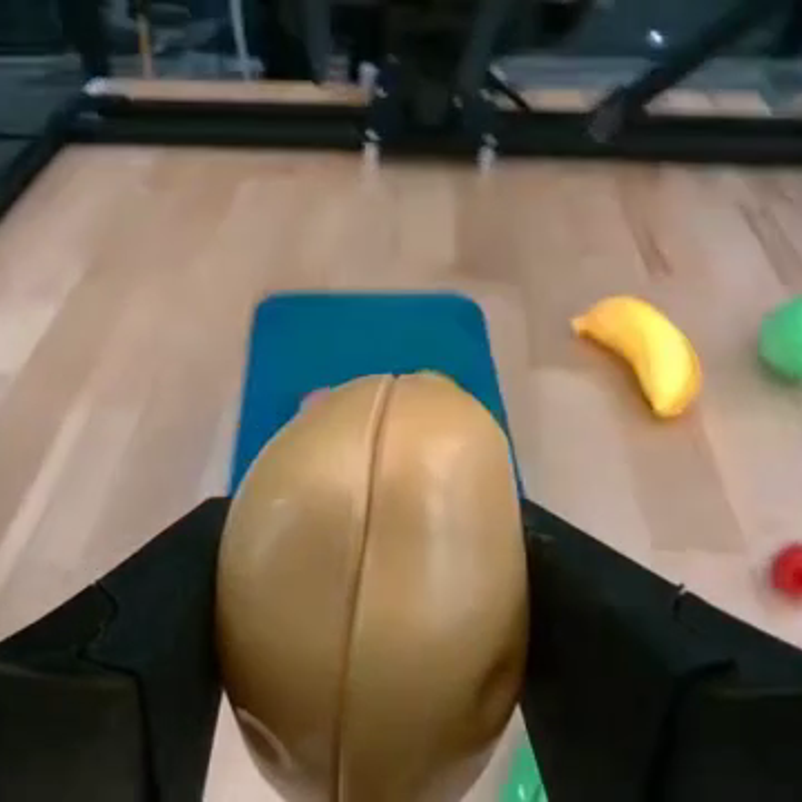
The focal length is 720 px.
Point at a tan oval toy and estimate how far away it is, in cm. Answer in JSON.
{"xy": [370, 589], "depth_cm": 7.3}
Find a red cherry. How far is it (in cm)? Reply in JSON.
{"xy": [800, 566], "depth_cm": 32.7}
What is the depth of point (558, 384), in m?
0.45
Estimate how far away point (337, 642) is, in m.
0.07
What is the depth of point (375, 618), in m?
0.07
